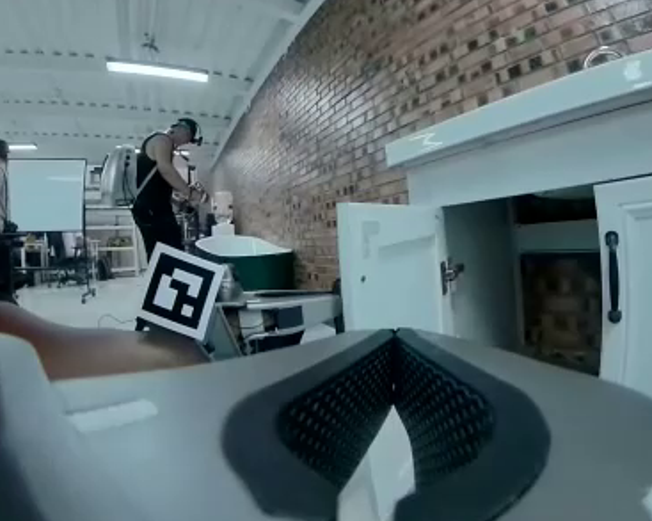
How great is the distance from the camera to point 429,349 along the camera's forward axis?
0.095 meters

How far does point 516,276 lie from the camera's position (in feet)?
2.285

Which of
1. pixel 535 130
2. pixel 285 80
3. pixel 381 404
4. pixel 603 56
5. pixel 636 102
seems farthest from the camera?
pixel 285 80

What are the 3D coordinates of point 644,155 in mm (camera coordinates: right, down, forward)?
(367, -104, 159)

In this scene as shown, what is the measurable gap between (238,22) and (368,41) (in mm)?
2002

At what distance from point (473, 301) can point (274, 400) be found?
1.985 feet

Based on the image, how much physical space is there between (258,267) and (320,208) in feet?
2.289

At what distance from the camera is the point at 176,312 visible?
0.755 ft

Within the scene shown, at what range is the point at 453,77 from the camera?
77.1cm

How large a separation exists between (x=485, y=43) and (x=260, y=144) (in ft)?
8.773

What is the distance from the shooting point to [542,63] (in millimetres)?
485

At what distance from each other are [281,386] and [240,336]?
20.5cm

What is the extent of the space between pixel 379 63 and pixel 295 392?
4.845ft

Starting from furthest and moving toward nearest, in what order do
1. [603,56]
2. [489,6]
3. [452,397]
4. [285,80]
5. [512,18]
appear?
[285,80] > [489,6] > [512,18] > [603,56] > [452,397]

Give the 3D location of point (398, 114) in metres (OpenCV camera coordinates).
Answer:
(0.310, -0.655, 1.059)

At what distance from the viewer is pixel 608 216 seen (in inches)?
8.42

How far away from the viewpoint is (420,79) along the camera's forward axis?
912mm

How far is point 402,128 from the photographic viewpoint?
1057 mm

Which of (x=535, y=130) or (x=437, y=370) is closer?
(x=437, y=370)

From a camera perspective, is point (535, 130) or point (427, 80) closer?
point (535, 130)

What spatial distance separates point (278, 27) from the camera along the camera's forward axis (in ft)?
7.394

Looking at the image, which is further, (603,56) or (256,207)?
(256,207)

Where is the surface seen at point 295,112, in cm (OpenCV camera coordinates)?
(-29.3, -118.3, 201.9)
